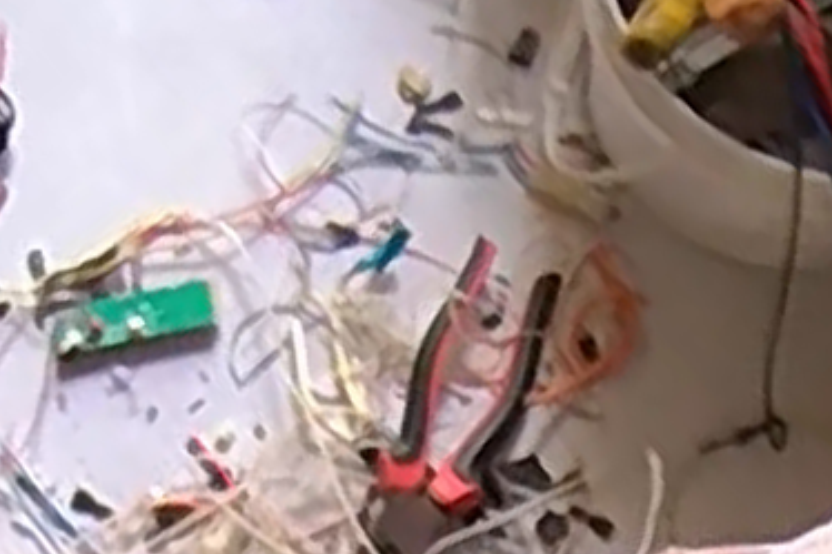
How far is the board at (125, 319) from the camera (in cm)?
84.9
